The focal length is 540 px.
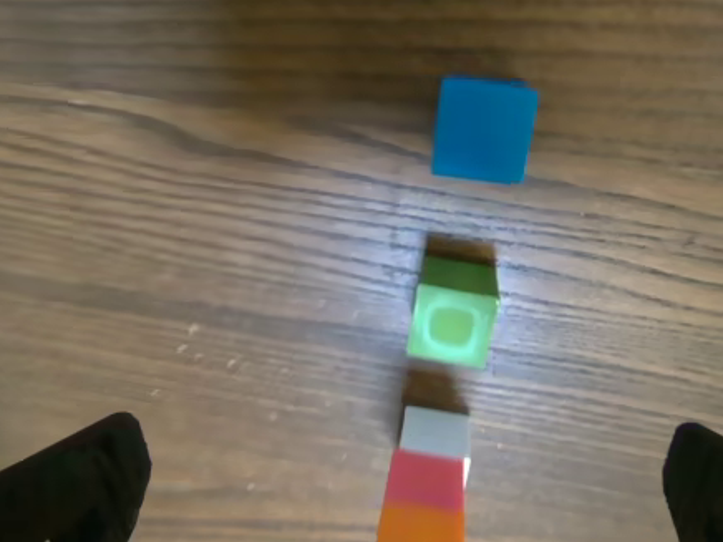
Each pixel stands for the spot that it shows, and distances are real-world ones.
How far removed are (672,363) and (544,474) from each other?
69 mm

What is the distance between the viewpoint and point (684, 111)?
16.2 cm

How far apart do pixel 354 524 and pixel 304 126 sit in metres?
0.175

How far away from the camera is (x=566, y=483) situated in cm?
21.7

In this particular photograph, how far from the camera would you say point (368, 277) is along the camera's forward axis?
19.8 cm

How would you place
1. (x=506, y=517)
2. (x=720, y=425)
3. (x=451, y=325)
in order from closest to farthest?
(x=451, y=325) → (x=720, y=425) → (x=506, y=517)

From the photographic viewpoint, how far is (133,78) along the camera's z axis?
0.189 meters

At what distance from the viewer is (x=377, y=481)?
0.232 meters

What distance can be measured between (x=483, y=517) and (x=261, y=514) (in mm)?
101

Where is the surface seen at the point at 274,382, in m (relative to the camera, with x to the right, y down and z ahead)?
(-0.035, 0.045, 0.221)

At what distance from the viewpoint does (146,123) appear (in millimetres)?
194

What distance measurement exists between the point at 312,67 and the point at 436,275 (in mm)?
78

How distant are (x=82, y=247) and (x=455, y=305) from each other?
0.470 ft

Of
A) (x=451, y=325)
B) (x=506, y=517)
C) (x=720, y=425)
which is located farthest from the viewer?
(x=506, y=517)

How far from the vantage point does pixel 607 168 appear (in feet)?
0.557

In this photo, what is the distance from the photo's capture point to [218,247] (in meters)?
0.203

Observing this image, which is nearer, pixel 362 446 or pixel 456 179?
pixel 456 179

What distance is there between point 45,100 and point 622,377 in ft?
0.750

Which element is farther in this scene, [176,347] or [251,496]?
[251,496]

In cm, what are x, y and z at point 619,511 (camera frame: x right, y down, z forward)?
(10.9, 10.1, 21.8)

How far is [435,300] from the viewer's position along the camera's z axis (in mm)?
166

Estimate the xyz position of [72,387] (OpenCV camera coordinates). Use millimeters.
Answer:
(-122, 50, 239)
